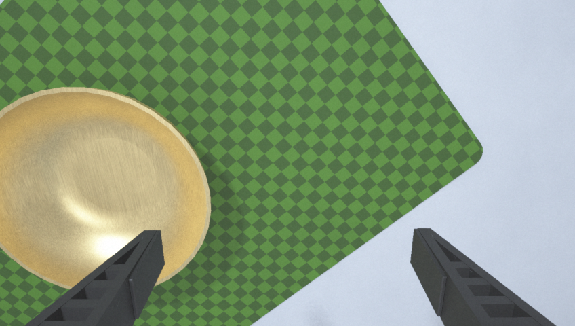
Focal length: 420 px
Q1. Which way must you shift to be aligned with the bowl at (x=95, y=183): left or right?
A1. left

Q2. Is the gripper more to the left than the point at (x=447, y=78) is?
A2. Yes

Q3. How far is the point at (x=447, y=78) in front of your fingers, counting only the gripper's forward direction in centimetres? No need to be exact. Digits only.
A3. 19

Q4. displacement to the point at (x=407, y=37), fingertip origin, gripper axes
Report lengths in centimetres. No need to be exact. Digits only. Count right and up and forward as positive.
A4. 9, 6, 19

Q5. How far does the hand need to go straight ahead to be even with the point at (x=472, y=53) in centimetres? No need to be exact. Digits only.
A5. 19

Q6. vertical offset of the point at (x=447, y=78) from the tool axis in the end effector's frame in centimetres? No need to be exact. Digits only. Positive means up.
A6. 3

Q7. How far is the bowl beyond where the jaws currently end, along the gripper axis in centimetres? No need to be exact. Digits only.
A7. 17

